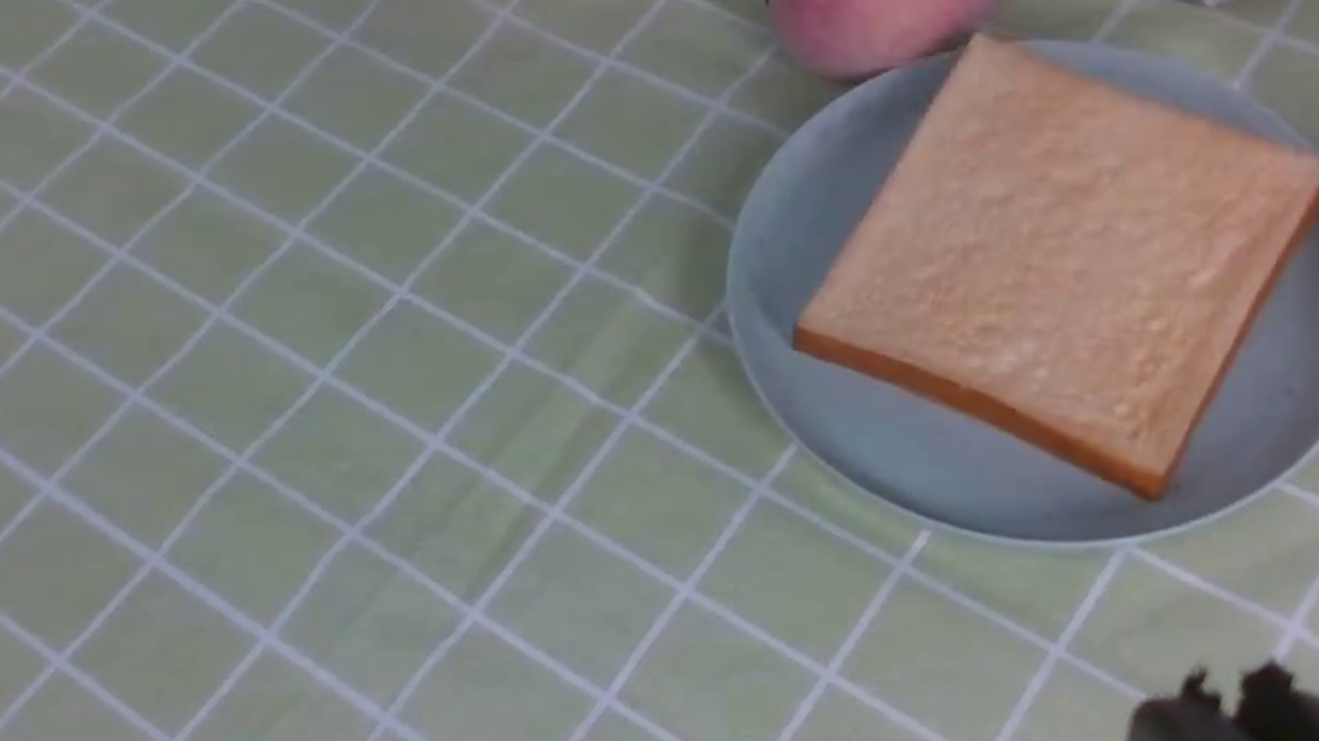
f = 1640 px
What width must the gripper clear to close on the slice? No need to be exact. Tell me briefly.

Around 11 centimeters across.

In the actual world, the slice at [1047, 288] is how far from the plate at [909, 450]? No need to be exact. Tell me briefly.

About 6 centimeters apart.

